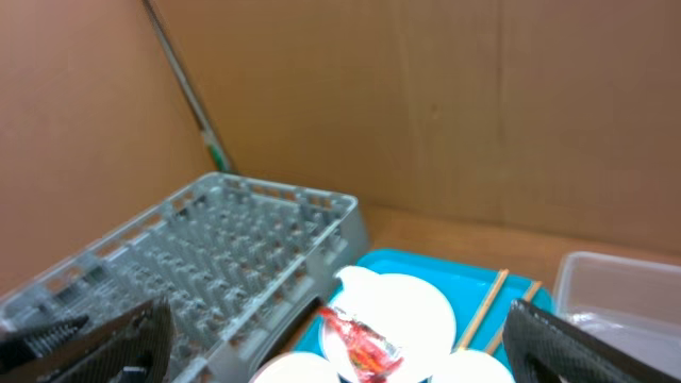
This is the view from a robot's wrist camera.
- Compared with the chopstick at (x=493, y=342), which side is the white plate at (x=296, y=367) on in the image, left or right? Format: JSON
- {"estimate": "left"}
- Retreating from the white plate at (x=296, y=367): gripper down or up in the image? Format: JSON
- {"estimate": "up"}
